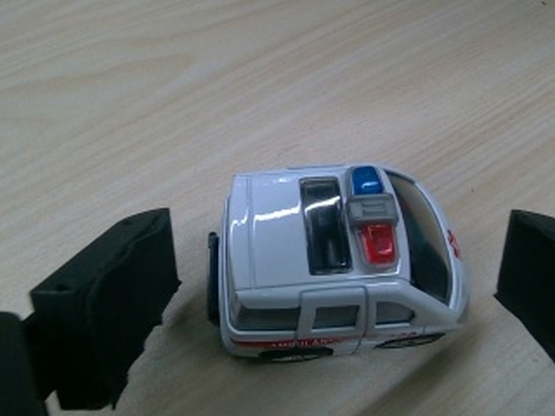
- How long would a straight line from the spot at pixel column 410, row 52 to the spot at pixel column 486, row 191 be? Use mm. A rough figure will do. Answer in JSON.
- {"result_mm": 67}
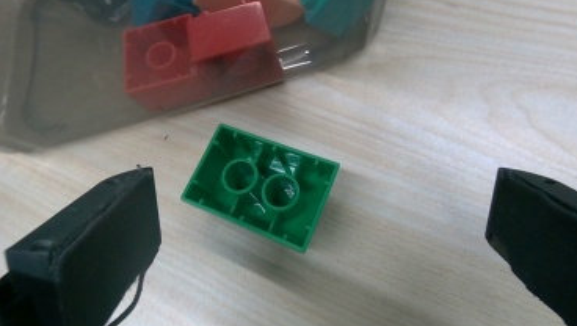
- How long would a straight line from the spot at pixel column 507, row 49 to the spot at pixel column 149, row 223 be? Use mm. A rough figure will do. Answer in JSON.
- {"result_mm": 160}
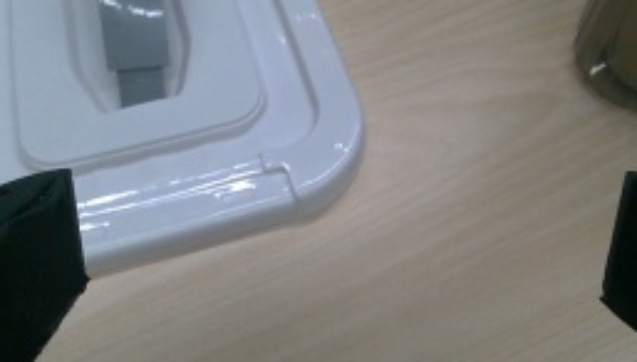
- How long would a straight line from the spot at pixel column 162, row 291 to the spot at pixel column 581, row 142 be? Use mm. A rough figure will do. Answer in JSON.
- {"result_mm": 176}
